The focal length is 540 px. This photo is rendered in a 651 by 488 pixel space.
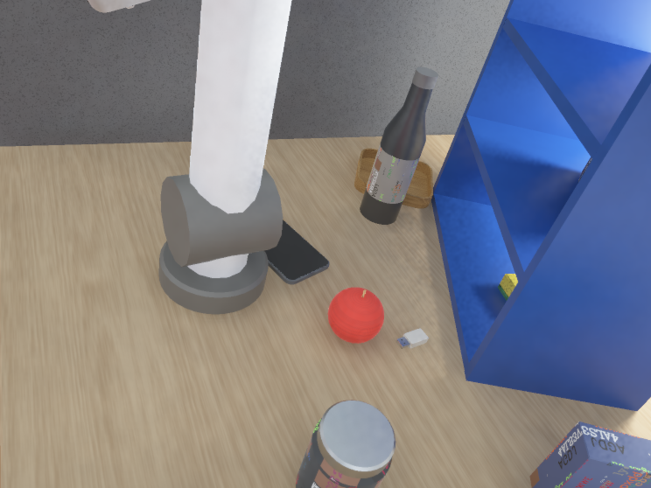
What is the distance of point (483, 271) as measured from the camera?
0.77 m

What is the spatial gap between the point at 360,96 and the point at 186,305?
0.61 metres

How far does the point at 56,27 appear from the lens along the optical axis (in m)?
0.75

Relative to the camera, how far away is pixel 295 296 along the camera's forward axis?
66.8 centimetres

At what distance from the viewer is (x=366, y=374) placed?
0.60 meters

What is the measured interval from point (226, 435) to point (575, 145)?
25.31 inches

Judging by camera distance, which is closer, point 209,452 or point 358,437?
point 358,437

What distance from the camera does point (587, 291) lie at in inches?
20.93

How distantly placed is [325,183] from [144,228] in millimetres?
305

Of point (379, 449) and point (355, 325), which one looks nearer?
point (379, 449)

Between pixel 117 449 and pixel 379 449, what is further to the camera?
pixel 117 449

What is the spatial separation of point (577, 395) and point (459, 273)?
0.686 feet

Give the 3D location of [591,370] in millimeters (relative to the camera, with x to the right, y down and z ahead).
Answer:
(292, 139, 604)

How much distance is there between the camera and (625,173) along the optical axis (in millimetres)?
448

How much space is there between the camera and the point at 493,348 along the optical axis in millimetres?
589

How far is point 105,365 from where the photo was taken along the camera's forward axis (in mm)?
538

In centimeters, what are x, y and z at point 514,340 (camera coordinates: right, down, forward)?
(20.0, 10.2, 58.0)
